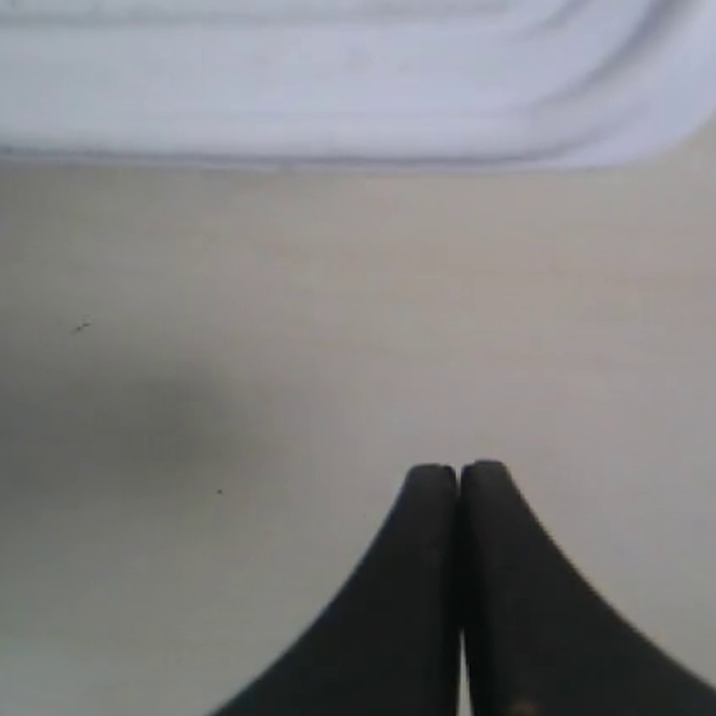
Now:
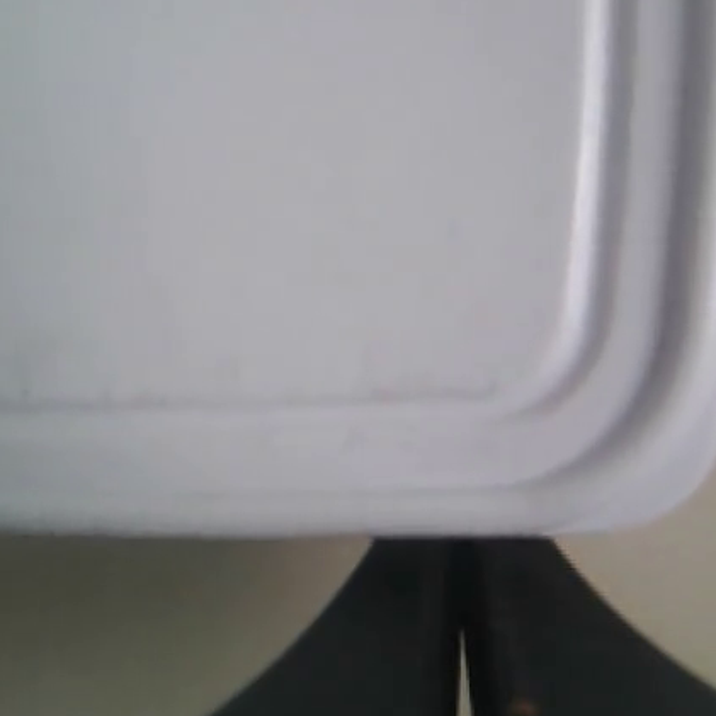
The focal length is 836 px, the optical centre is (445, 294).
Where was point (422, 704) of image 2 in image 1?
on the gripper
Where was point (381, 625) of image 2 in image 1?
on the gripper
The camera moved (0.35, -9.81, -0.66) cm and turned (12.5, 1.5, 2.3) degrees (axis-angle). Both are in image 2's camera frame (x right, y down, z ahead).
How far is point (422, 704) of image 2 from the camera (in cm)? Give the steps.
Same point in image 1: it moves with the camera, so can't triangulate
Depth by eye ≈ 6.4 cm
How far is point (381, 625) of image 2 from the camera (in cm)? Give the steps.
Same point in image 1: it moves with the camera, so can't triangulate
Depth by eye ≈ 7.7 cm
